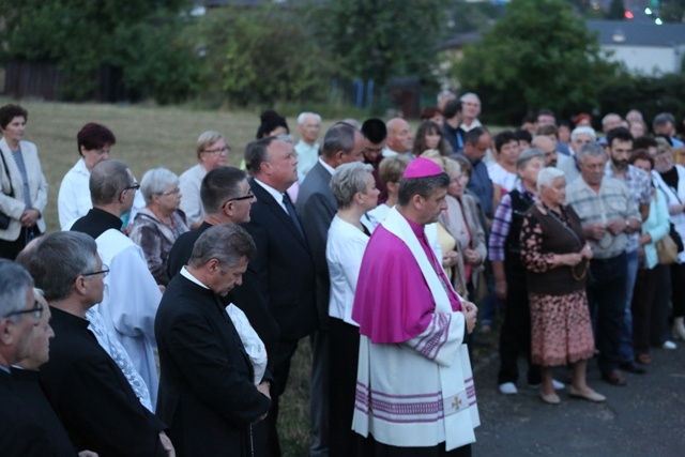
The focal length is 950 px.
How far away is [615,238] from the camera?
8125 millimetres

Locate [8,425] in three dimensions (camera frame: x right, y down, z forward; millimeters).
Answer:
(-991, 583, 2803)

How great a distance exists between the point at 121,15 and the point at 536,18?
973 inches

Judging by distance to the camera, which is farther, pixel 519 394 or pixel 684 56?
pixel 684 56

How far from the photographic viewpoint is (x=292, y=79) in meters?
34.0

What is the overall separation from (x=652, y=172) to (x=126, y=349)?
6496 mm

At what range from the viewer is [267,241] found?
19.0 ft

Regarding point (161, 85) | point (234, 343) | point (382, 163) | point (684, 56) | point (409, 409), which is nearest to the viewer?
point (234, 343)

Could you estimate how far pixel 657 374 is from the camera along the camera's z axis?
8719 mm

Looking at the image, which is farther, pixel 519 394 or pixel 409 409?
pixel 519 394

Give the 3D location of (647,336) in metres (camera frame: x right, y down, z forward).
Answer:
(2.96, 1.05, 9.19)

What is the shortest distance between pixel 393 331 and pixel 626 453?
2.67 meters

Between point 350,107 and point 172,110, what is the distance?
6593mm

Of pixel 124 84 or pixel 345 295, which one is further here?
pixel 124 84

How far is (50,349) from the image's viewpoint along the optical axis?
3602 millimetres

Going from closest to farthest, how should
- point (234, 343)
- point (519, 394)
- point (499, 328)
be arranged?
1. point (234, 343)
2. point (519, 394)
3. point (499, 328)

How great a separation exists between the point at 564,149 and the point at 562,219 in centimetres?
486

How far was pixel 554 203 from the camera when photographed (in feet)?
24.5

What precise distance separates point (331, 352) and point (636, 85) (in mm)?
40328

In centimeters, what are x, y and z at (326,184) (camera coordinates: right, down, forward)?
(-11, -30, 655)

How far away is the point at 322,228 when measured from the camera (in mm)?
6324

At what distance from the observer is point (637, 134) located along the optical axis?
13344mm

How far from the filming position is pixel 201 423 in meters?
4.27
